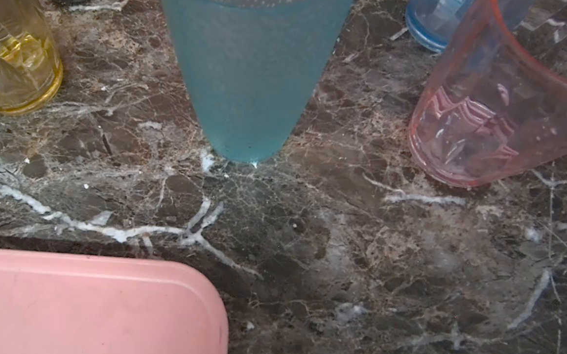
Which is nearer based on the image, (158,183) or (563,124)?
(563,124)

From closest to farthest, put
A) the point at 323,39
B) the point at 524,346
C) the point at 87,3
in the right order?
the point at 323,39 → the point at 524,346 → the point at 87,3

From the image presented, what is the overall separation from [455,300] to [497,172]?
6.9 cm

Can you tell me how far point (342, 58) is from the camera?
0.862 ft

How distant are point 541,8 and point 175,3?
18.1 cm

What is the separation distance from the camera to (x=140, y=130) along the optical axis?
0.217 m

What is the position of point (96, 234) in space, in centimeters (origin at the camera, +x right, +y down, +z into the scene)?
(-11.5, 3.3, 18.4)

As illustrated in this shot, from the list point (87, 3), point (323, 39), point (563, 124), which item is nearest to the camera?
point (323, 39)

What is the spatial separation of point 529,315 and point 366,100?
5.92 inches

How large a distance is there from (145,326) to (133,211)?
2.63 inches

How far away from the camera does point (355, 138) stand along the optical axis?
237 millimetres

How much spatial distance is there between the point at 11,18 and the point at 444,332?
11.27 inches

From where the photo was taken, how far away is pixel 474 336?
0.194m

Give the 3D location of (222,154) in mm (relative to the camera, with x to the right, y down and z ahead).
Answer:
(-42, -13, 218)

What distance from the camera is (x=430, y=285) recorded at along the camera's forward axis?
7.97 inches

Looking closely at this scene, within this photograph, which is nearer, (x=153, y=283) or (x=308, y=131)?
(x=153, y=283)

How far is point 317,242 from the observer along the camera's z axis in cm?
20.3

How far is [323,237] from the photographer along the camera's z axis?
205 mm

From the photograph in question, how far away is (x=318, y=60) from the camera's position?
0.148 meters

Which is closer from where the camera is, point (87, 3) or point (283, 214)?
point (283, 214)

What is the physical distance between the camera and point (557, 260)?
220 millimetres

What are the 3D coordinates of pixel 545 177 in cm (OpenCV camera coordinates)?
(15.7, 0.4, 24.2)

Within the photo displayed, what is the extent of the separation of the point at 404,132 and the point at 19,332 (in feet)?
0.862
